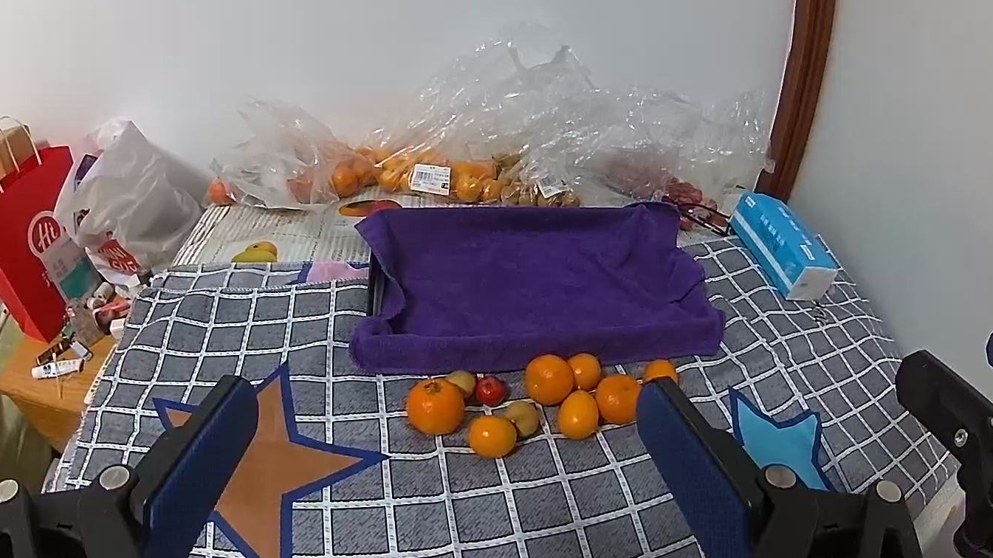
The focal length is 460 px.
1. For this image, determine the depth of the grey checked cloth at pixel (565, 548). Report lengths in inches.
I'd estimate 9.7 inches.
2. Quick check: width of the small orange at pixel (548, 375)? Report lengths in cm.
Around 3.9 centimetres, I'd say.
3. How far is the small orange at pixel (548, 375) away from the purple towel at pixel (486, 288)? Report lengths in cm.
My estimate is 14.1 centimetres.
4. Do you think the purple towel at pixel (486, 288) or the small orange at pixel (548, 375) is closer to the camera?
That would be the small orange.
